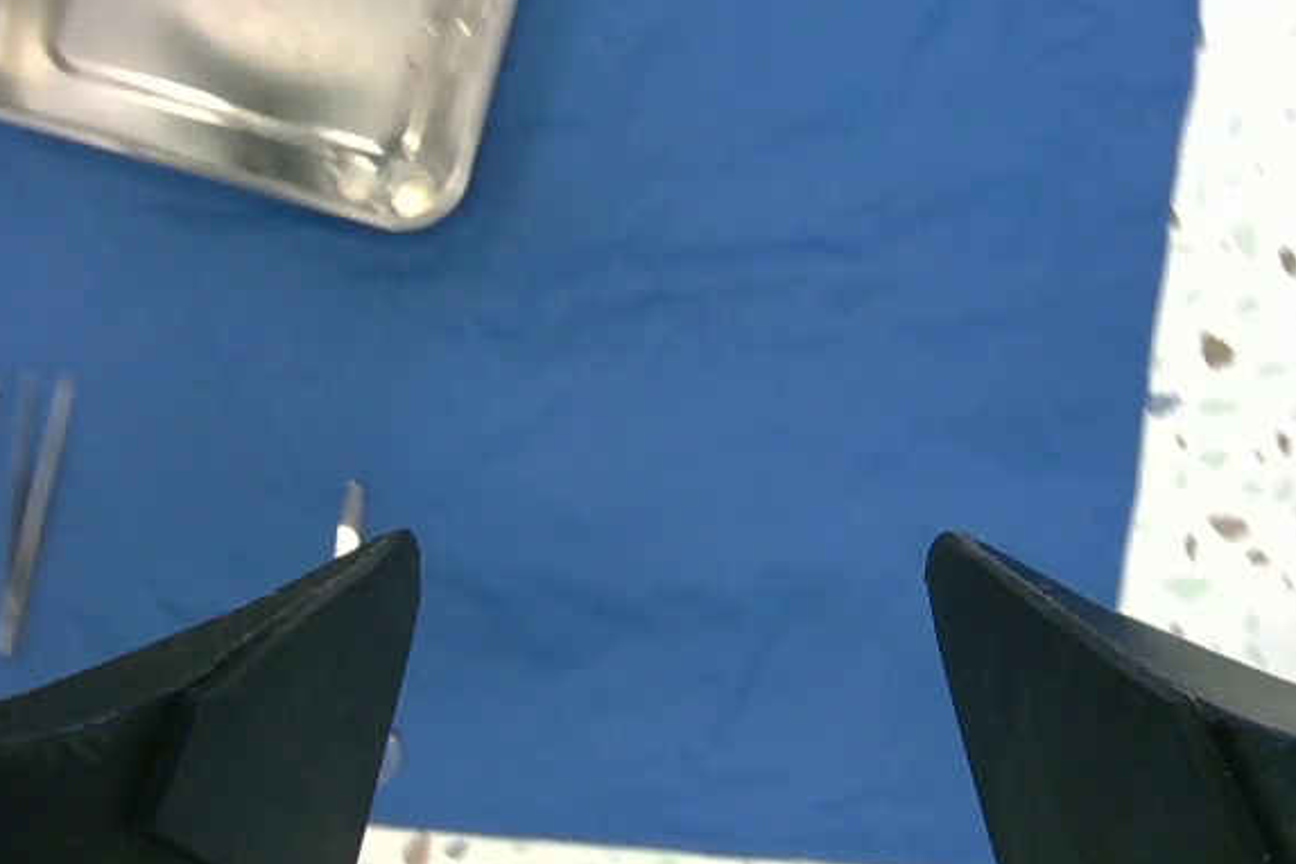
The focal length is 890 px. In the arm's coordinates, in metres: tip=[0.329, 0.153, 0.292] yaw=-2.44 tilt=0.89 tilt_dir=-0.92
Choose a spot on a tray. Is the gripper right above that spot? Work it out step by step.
Tray: at (283, 44)
Going straight down, the gripper lands at: (647, 493)
Error right in the image ≈ -0.166 m
Error up in the image ≈ 0.207 m
Image right, in the arm's axes = (cos(yaw), sin(yaw)) = (cos(-2.44), sin(-2.44)) = (-0.764, -0.645)
Image up, in the arm's axes = (-sin(yaw), cos(yaw)) = (0.645, -0.764)
Move = error right × image right + error up × image up = -0.166 × (-0.764, -0.645) + 0.207 × (0.645, -0.764) = (0.260, -0.051) m
Goal = tip + move = (0.329, 0.153) + (0.260, -0.051) = (0.589, 0.102) m
Distance to move = √(0.260² + (-0.051)²) = 0.265 m
Lined up (within 0.02 m)? 0.265 ≥ 0.02, so no
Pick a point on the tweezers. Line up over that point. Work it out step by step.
Tweezers: at (32, 491)
Going straight down, the gripper lands at: (647, 493)
Error right in the image ≈ -0.283 m
Error up in the image ≈ 0.002 m
Image right, in the arm's axes = (cos(yaw), sin(yaw)) = (cos(-2.44), sin(-2.44)) = (-0.764, -0.645)
Image up, in the arm's axes = (-sin(yaw), cos(yaw)) = (0.645, -0.764)
Move = error right × image right + error up × image up = -0.283 × (-0.764, -0.645) + 0.002 × (0.645, -0.764) = (0.218, 0.181) m
Goal = tip + move = (0.329, 0.153) + (0.218, 0.181) = (0.547, 0.334) m
Distance to move = √(0.218² + 0.181²) = 0.283 m
Already lined up (within 0.02 m)? 0.283 ≥ 0.02, so no
